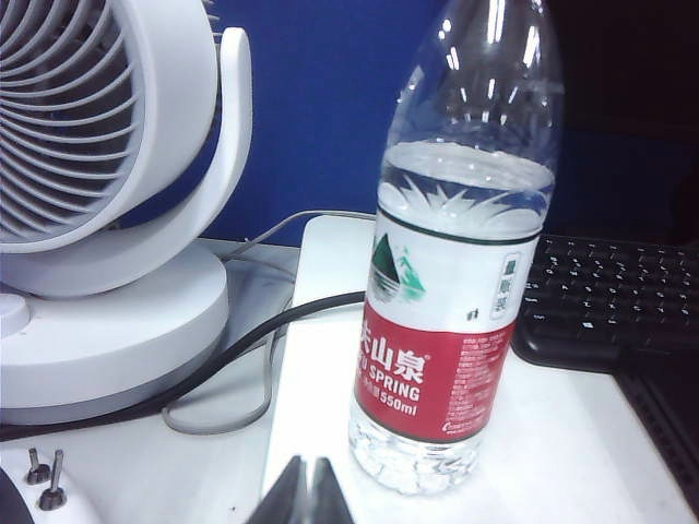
| side shift to align with the white desk fan at column 97, row 195 | Left by 5.2 inches. |
| remaining gripper advance to the white desk fan at column 97, row 195 | 7.2 inches. |
